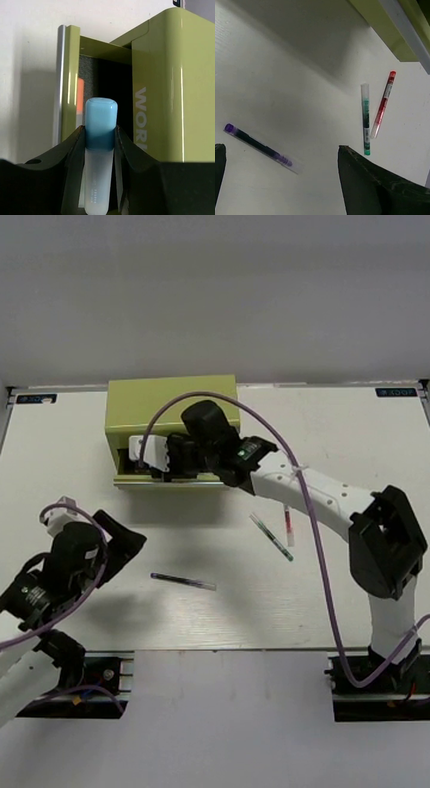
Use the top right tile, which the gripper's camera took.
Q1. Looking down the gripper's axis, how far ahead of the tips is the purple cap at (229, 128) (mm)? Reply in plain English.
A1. Moving straight along its axis, the tool tip reaches the level of the purple cap at (229, 128) after 77 millimetres.

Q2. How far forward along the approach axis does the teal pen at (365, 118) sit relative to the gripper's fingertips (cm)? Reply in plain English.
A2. For the fingertips to be even with the teal pen at (365, 118), the arm must advance 19.7 centimetres.

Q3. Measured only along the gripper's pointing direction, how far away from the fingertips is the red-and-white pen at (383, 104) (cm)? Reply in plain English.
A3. The fingertips would draw even with the red-and-white pen at (383, 104) after a forward move of 24.2 centimetres.

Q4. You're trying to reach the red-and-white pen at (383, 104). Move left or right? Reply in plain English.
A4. To line up with the red-and-white pen at (383, 104), the gripper must shift right.

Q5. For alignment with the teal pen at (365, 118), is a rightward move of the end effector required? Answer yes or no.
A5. yes

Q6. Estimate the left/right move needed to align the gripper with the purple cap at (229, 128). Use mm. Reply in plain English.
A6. The lateral offset of the purple cap at (229, 128) from the gripper fingertips is 61 millimetres to the left.

